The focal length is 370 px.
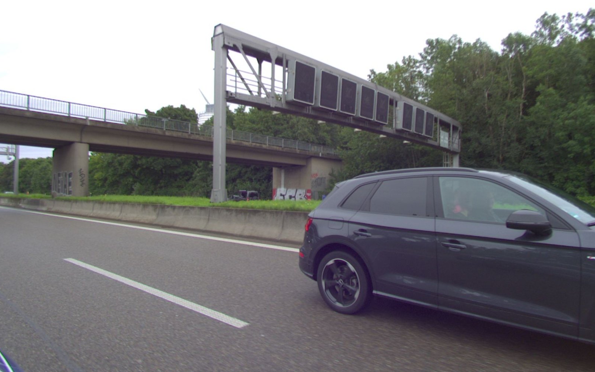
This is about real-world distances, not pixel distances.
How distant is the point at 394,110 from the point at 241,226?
1735 cm

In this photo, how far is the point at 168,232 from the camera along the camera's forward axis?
1231 cm

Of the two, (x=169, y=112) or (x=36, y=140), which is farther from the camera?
(x=169, y=112)

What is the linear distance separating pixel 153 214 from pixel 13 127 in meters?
17.3

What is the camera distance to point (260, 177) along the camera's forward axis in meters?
5.50

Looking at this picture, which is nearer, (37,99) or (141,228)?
(141,228)

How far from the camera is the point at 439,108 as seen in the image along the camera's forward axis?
121 feet

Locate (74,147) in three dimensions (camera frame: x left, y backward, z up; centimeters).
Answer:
(1640, -2732, 279)

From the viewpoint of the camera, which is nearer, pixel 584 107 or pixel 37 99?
pixel 37 99

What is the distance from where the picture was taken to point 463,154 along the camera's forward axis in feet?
116

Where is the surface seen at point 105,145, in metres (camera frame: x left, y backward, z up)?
(15.05, -29.11, 3.06)

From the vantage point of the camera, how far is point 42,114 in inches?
978

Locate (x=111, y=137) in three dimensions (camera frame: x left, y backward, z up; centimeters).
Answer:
(1474, -2933, 374)

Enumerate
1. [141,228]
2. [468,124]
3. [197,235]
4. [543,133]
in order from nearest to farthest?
[197,235] → [141,228] → [543,133] → [468,124]

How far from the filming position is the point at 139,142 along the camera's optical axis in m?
31.0

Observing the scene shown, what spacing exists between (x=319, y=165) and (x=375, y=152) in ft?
27.6

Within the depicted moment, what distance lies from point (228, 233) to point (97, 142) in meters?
22.5

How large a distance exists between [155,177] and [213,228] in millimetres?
70308

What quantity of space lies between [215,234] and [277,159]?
31.6 m

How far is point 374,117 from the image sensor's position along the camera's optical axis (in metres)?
22.2

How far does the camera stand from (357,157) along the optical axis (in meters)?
42.5

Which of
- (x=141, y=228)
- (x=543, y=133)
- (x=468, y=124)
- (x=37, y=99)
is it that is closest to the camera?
(x=141, y=228)

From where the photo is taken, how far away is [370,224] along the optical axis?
406cm
